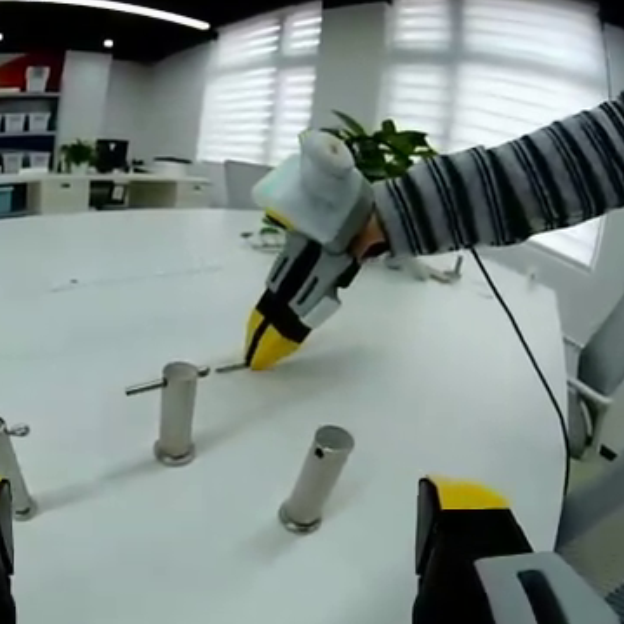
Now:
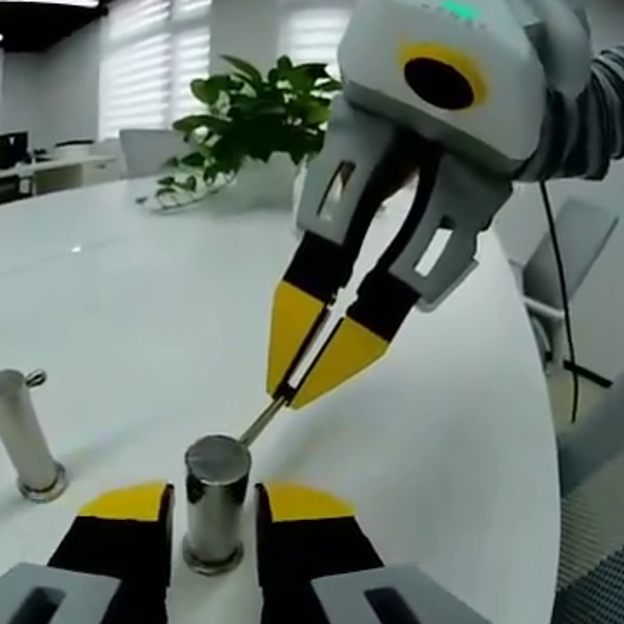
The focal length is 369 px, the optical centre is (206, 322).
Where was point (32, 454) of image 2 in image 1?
[180, 428]
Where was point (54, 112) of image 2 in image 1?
[156, 126]
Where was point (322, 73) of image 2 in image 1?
[422, 142]
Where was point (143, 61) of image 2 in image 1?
[247, 91]
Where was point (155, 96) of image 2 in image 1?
[256, 128]
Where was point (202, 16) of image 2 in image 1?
[309, 55]
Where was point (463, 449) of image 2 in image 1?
[487, 486]
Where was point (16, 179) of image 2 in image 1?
[111, 185]
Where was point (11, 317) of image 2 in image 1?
[135, 319]
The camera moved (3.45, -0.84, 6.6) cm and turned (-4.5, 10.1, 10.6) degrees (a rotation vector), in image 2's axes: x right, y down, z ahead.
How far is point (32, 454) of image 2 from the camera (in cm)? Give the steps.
Match in image 1: (180, 428)
Lens distortion: too large to triangulate
Depth ≈ 13.9 cm
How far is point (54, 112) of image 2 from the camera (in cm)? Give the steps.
Match in image 1: (156, 126)
Lens distortion: too large to triangulate
Depth ≈ 406.4 cm
